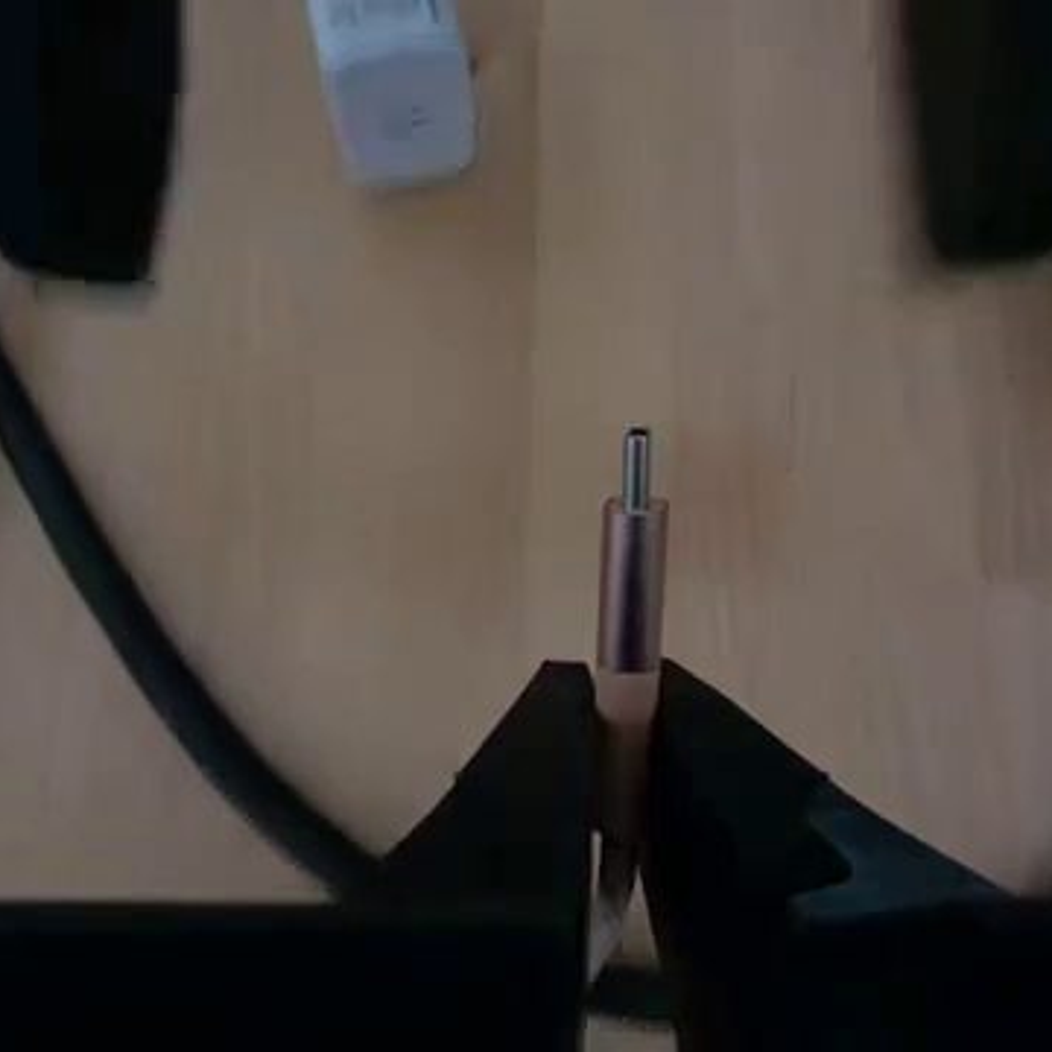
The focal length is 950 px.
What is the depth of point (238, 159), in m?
0.215
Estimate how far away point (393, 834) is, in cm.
17.7
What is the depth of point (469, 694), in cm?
18.3
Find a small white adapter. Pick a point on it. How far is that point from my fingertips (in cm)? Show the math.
Where the fingertips would meet: at (601, 701), depth ≈ 11.0 cm
Small white adapter: at (395, 83), depth ≈ 18.0 cm
Ahead = object depth - fingertip depth = 18.0 - 11.0 = 7.0 cm
Right of the fingertips ≈ -3.3 cm
Down from the fingertips ≈ -10.6 cm
Total distance = sqrt(ahead^2 + right^2 + down^2) = sqrt(7.0^2 + (-3.3)^2 + (-10.6)^2) = 13.1 cm
